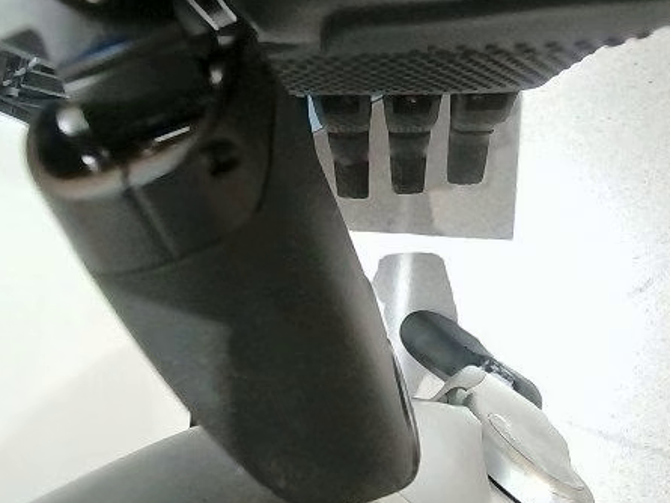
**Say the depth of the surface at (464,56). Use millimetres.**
Roughly 70 millimetres.

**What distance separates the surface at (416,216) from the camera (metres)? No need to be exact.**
Depth: 0.67 metres.

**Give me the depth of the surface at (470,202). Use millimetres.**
Roughly 641 millimetres.

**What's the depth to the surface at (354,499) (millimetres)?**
About 98 millimetres.

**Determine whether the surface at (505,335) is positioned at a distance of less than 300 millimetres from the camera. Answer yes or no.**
No

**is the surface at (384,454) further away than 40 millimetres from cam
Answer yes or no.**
Yes

